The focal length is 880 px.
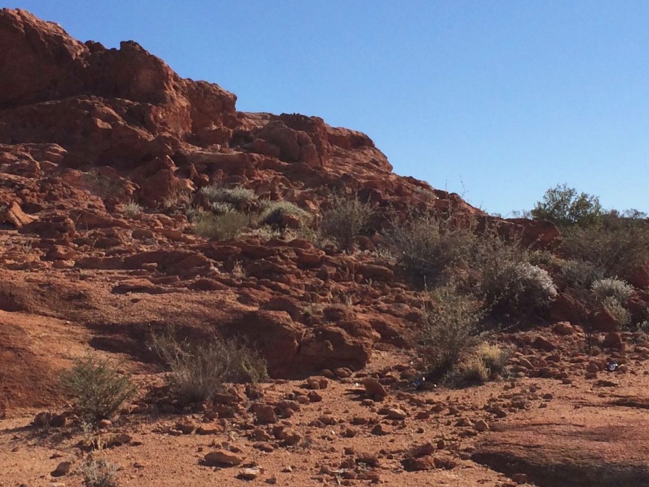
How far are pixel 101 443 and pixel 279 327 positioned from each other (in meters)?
2.76

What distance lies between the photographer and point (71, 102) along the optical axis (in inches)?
684

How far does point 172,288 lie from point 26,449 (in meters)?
3.56

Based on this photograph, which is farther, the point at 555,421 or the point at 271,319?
the point at 271,319

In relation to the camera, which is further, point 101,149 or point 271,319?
point 101,149

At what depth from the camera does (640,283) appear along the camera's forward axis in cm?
1355

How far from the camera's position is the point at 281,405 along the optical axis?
7.44 metres

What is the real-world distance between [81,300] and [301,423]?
3.16 metres

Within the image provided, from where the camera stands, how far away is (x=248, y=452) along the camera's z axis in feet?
21.1

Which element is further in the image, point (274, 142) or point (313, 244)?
point (274, 142)

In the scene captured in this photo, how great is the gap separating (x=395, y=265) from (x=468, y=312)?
8.96 ft

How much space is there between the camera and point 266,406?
7.36 m

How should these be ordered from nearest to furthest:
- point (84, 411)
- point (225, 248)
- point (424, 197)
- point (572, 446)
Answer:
1. point (572, 446)
2. point (84, 411)
3. point (225, 248)
4. point (424, 197)

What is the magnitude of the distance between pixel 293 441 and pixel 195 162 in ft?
40.2

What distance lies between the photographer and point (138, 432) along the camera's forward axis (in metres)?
6.85

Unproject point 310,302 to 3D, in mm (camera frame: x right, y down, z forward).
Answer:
(-161, 675, 10127)

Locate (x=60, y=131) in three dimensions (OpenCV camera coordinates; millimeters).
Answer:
(-5199, -2206, 17088)

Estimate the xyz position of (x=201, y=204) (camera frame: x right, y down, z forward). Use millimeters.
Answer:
(-2265, -726, 16100)

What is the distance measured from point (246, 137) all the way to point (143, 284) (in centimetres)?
1246

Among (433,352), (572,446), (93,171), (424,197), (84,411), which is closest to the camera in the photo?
(572,446)

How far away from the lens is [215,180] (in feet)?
58.3

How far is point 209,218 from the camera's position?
46.4 ft

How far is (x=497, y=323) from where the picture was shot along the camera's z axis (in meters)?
11.0
